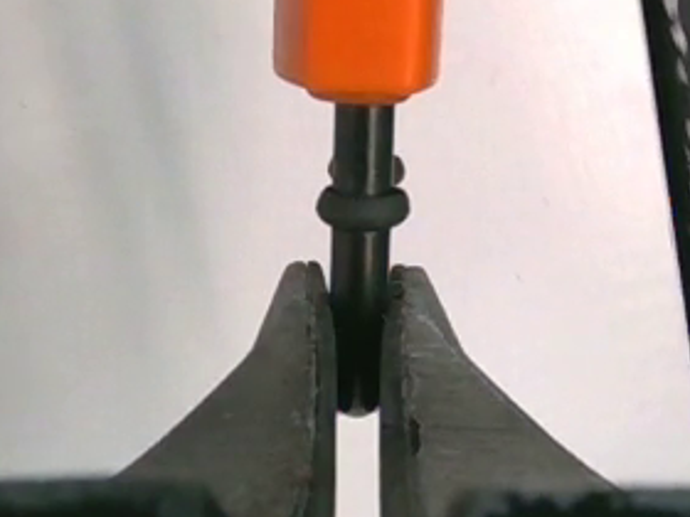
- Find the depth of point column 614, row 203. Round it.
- That's 24 cm.
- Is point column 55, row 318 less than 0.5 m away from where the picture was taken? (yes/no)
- yes
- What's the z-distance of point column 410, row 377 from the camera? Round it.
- Somewhere near 10 cm.
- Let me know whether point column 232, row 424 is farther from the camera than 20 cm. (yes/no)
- no
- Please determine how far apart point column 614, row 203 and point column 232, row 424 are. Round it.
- Looks like 17 cm.
